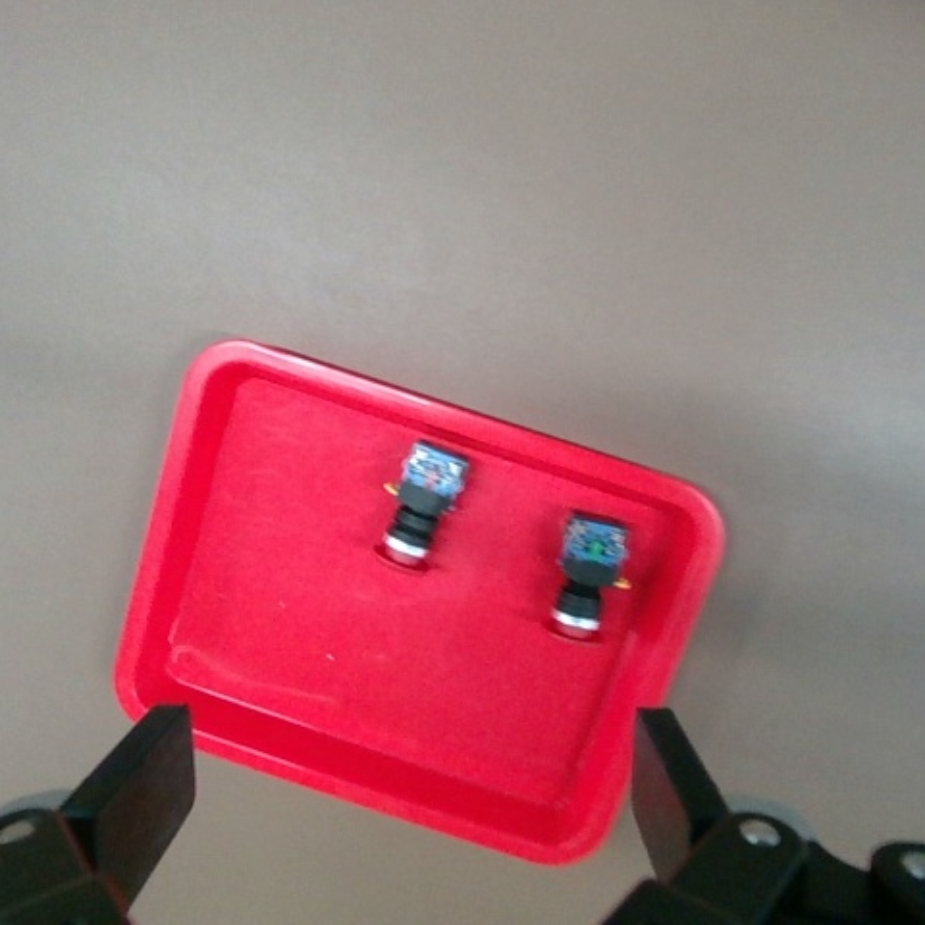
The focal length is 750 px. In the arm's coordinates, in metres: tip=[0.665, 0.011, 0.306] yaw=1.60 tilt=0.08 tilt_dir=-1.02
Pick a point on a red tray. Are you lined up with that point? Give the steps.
Red tray: at (419, 694)
Spot straight below the gripper: (478, 507)
Offset right in the image ≈ -0.042 m
Offset up in the image ≈ -0.128 m
Image right, in the arm's axes = (cos(yaw), sin(yaw)) = (cos(1.60), sin(1.60)) = (-0.029, 1.000)
Image up, in the arm's axes = (-sin(yaw), cos(yaw)) = (-1.000, -0.029)
Move = offset right × image right + offset up × image up = -0.042 × (-0.029, 1.000) + (-0.128) × (-1.000, -0.029) = (0.129, -0.038) m
New position = tip + move = (0.665, 0.011) + (0.129, -0.038) = (0.794, -0.027) m
Distance to move = √(0.129² + (-0.038)²) = 0.134 m
Lined up (within 0.02 m)? 0.134 ≥ 0.02, so no
